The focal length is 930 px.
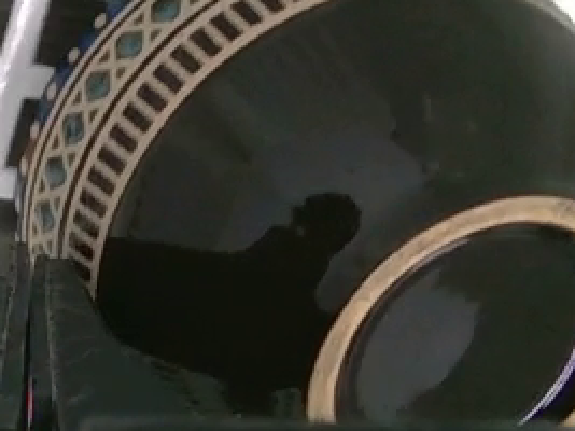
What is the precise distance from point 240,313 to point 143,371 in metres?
0.04

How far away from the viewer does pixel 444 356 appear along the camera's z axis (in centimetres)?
14.4

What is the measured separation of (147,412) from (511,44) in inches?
3.31

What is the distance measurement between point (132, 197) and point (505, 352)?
6.0 centimetres

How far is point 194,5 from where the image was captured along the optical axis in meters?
0.14

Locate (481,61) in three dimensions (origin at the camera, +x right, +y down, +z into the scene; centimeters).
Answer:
(2.6, -2.2, 14.0)

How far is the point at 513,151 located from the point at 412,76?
1.7 cm

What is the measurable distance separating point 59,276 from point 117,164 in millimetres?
18

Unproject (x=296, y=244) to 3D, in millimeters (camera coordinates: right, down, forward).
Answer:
(1, 4, 130)

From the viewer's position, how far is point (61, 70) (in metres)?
0.15

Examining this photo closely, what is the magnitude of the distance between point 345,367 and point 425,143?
0.105ft

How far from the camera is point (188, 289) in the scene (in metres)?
0.13

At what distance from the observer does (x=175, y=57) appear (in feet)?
0.44

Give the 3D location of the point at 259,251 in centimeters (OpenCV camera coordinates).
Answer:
(-0.4, 0.5, 13.0)

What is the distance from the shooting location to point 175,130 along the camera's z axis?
130 mm

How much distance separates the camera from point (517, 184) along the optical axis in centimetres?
13.7

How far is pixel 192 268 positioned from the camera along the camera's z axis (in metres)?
0.13

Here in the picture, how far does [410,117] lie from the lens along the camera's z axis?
5.26 inches
